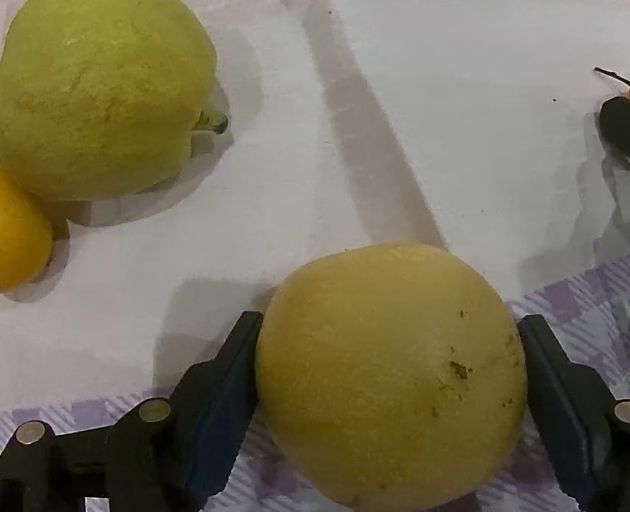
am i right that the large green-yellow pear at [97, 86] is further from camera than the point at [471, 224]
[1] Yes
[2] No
[2]
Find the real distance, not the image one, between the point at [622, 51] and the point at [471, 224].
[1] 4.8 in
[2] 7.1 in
[1]
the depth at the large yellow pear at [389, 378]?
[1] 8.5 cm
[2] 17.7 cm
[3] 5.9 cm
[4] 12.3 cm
[1]
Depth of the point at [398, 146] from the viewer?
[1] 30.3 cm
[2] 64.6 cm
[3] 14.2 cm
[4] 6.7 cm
[3]
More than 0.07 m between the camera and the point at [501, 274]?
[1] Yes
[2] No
[1]
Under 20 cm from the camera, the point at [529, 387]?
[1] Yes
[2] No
[1]
